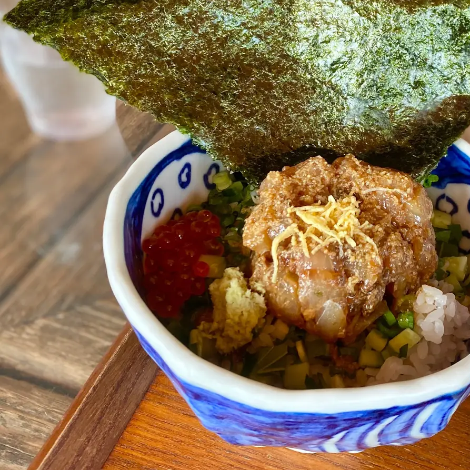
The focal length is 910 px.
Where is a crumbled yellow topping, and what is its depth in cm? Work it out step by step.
Location: (323, 227)
Endpoints: (271, 245), (359, 217)
Span in pixels = sqrt((359 - 271)**2 + (245 - 217)**2) = 92 px
True span ~ 3.2 cm
Depth = focal length * true span / span in pixels = 910 * 3.2 / 92 = 31.7 cm
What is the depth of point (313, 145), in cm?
36.5
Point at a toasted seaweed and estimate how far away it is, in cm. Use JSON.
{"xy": [318, 55], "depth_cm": 34.9}
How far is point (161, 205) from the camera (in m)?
0.336
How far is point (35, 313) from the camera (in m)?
0.439
